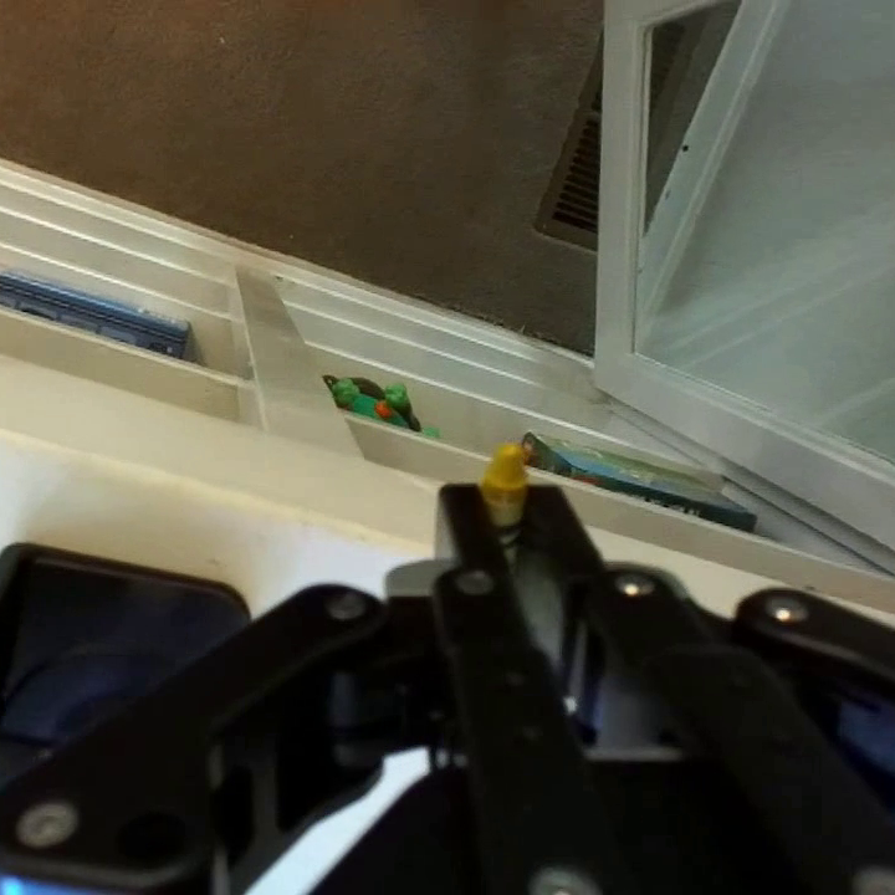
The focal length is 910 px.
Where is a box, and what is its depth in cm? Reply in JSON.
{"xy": [625, 470], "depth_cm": 85.8}
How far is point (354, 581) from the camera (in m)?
0.20
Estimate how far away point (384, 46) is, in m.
1.16
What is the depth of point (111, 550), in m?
0.20
